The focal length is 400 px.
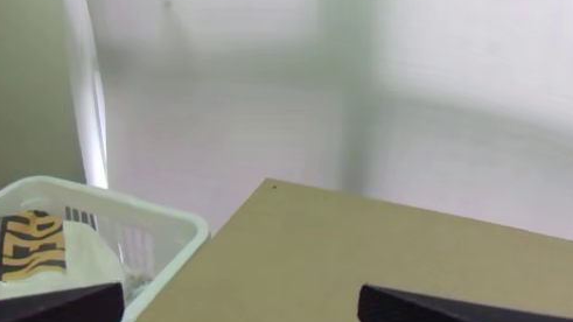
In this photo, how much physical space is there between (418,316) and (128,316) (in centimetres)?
35.1

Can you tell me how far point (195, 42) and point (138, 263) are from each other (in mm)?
378

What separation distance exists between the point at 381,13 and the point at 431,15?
0.075 meters

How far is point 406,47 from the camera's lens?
0.571m

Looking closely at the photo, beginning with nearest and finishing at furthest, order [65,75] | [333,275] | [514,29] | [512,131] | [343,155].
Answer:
[333,275], [514,29], [512,131], [343,155], [65,75]

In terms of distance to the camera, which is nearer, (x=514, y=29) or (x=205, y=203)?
(x=514, y=29)

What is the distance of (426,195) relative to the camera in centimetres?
65.2

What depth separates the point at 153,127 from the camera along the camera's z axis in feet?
2.434

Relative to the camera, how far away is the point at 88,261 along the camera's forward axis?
1.698 feet

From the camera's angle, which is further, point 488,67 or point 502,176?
point 502,176

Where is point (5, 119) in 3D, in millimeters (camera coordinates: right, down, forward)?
(-712, -122, 846)

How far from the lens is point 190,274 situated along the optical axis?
42.0 cm

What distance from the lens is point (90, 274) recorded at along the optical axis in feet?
1.649

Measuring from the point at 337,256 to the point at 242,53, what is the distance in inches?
14.18

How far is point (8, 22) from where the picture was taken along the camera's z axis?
0.725m

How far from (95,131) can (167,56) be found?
0.267m

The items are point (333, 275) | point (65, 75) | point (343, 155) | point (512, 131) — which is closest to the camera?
point (333, 275)

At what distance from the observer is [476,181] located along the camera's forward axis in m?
0.614

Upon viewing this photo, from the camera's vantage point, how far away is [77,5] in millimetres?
680

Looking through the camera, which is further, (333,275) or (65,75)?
(65,75)

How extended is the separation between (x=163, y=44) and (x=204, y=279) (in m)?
0.438

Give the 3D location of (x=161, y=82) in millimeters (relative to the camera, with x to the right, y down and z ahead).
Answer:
(-223, -146, 696)

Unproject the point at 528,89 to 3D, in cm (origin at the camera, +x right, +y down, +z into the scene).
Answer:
(37.3, -11.5, 53.3)
